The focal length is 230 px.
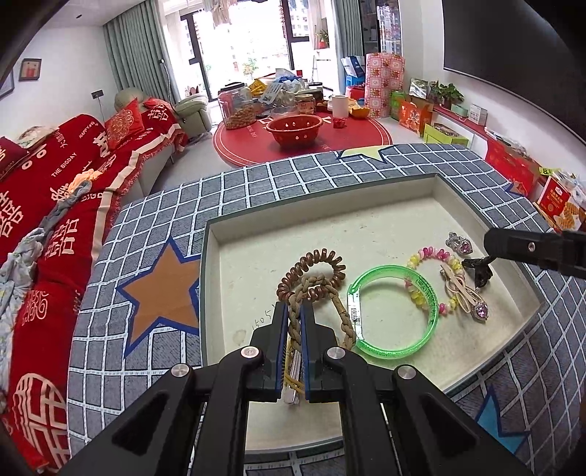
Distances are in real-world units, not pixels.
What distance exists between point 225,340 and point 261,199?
0.189 meters

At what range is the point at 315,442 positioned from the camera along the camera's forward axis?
3.61 inches

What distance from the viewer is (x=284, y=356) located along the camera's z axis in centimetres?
8.3

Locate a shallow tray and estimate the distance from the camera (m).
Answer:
(214, 278), 0.201 m

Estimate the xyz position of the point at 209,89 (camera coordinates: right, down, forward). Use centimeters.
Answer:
(-166.1, -311.9, 332.5)

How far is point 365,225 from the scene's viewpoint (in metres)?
0.235

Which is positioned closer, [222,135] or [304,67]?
[222,135]

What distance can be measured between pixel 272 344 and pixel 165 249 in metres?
0.232

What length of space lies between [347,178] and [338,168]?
3.2cm

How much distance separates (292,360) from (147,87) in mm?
3446

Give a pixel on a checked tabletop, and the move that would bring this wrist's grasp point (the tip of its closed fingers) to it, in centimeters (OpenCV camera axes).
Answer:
(154, 234), offset (-20.3, -5.8, 14.8)

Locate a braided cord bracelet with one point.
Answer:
[342, 311]

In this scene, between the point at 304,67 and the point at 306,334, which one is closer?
the point at 306,334

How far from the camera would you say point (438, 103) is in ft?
5.144

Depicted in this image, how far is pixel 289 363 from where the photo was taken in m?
0.146

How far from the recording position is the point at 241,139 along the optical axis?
0.787m

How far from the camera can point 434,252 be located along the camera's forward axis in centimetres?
19.5

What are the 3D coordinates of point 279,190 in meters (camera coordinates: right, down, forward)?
(-0.022, -0.083, 0.303)

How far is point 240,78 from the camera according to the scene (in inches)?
130.44

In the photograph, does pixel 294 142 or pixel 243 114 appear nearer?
pixel 294 142
